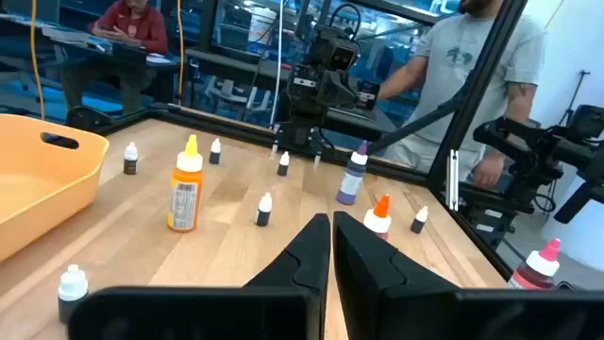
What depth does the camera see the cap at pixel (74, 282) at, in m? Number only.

0.229

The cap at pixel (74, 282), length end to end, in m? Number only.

0.027

